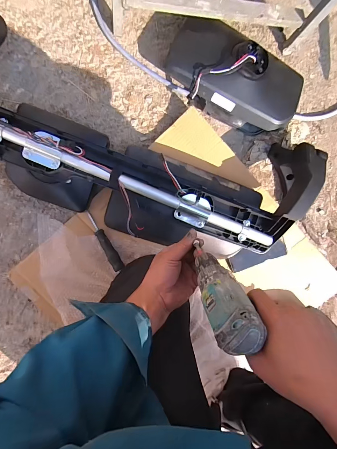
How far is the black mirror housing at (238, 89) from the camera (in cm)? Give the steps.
Endpoints: (172, 41), (292, 117)
Real size: about 36.6 cm
Size in pixels = sqrt((292 - 172)^2 + (117 - 41)^2) = 142 px
Focal length: about 260 px
Distance = focal length * real size / size in pixels = 260 * 36.6 / 142 = 67.0 cm
